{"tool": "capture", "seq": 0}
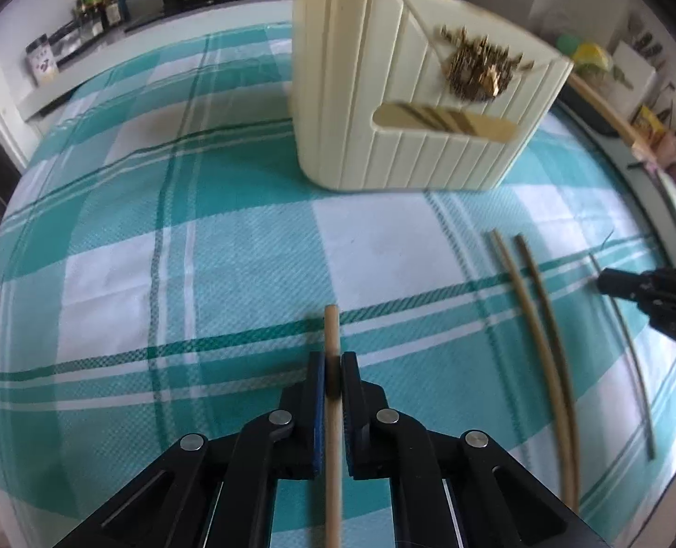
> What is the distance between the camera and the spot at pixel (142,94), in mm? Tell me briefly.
About 240 millimeters.
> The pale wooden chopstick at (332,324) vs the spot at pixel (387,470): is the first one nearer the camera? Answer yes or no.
no
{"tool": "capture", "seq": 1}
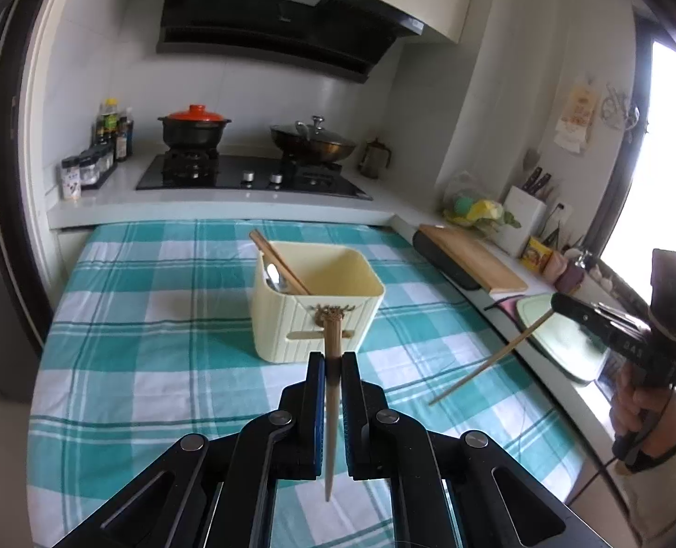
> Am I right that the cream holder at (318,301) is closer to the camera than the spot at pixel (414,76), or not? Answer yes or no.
yes
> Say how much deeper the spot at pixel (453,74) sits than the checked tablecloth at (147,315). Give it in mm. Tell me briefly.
492 millimeters more distance.
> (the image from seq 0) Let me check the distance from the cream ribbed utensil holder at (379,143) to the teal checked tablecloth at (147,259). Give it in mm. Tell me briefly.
Looks like 149 millimeters.
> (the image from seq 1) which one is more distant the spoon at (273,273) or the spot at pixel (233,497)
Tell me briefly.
My answer is the spoon at (273,273).
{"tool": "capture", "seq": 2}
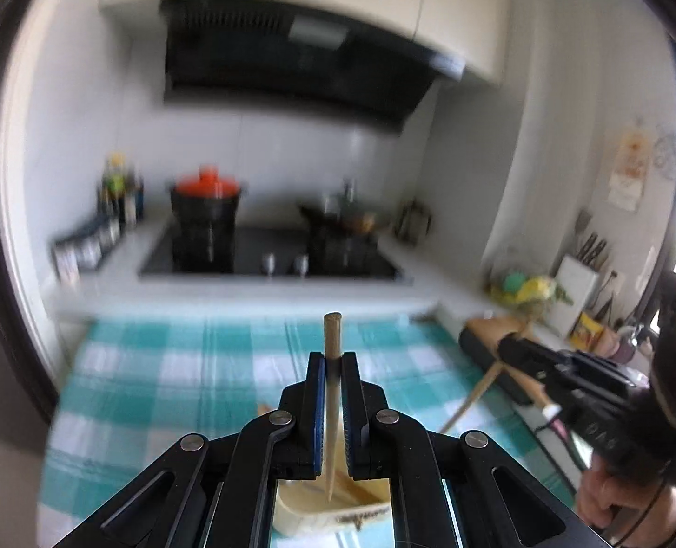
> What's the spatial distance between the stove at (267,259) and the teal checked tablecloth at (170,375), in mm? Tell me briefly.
It's about 383 millimeters.
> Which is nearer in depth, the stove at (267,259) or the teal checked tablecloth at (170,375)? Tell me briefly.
The teal checked tablecloth is closer to the camera.
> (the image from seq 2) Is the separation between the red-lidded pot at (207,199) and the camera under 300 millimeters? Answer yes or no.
no
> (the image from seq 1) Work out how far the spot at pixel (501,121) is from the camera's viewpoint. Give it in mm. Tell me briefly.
Somewhere near 910 millimeters.
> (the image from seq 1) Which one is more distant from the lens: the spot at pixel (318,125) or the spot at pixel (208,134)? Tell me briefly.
The spot at pixel (318,125) is further away.
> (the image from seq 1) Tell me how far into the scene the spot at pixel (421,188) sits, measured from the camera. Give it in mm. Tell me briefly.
1112 millimeters, roughly.
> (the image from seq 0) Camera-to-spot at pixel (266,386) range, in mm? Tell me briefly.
About 122 millimeters from the camera.
